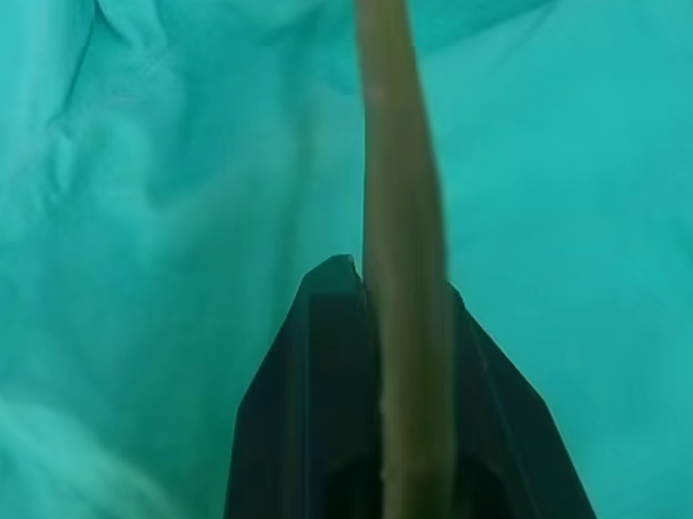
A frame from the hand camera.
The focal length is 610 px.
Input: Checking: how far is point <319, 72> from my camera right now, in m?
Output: about 0.16 m
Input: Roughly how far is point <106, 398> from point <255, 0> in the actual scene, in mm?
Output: about 110 mm
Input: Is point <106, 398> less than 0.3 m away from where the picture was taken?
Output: yep
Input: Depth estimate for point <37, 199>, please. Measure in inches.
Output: about 6 in
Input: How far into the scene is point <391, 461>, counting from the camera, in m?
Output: about 0.06 m
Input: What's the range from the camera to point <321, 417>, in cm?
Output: about 6 cm
